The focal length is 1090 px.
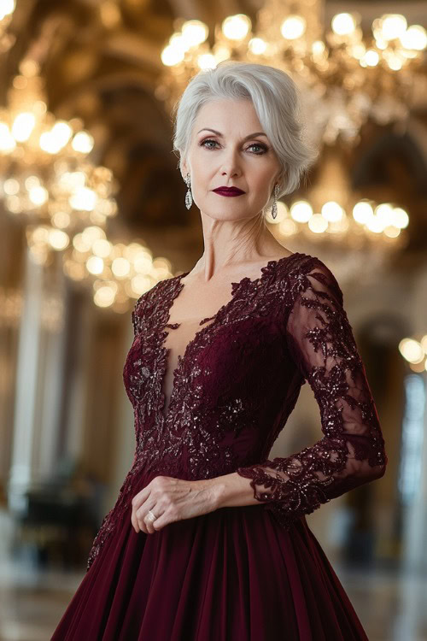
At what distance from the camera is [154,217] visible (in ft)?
83.9

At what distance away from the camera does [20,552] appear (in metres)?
15.5

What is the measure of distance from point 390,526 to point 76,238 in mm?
14399

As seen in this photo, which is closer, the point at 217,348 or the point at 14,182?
the point at 217,348

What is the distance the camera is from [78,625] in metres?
2.21

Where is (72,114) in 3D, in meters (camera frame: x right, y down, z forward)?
(-2.22, -3.24, 17.09)

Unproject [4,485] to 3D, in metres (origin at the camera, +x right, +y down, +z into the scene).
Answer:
(-2.79, 2.20, 14.52)

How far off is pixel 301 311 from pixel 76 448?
1995 centimetres

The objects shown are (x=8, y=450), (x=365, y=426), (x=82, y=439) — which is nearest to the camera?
(x=365, y=426)

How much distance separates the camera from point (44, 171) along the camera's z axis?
1020 centimetres

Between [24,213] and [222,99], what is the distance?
8.85 m

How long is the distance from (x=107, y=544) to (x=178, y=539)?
0.20 m

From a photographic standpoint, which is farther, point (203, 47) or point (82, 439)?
point (82, 439)

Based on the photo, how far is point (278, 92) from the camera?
7.30ft

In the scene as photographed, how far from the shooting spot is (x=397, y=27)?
967 cm

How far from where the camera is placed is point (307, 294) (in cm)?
219

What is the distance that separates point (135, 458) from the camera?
2346 mm

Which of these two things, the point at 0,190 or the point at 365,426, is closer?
the point at 365,426

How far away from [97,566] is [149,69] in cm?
1393

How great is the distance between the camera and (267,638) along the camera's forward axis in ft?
6.73

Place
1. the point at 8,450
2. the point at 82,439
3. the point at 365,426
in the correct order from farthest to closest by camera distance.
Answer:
the point at 82,439 → the point at 8,450 → the point at 365,426

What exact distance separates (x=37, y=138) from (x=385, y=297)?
17157 mm

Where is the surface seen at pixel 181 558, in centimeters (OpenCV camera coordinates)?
(-6, 47, 217)
